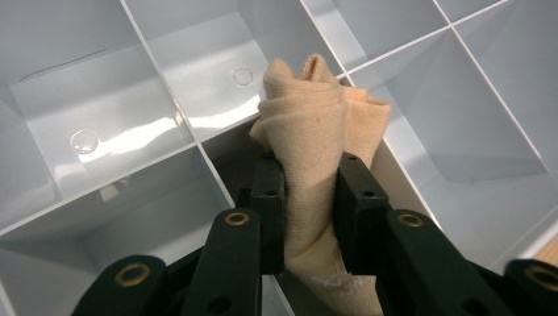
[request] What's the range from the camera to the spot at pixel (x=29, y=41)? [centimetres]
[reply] 12 cm
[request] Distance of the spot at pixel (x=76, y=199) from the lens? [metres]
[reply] 0.08 m
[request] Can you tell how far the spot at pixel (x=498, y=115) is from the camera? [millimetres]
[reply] 127 mm
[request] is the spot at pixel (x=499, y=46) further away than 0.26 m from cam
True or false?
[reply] false
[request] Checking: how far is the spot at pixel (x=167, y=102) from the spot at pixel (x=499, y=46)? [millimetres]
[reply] 190 mm
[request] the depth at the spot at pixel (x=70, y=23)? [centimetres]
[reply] 12 cm
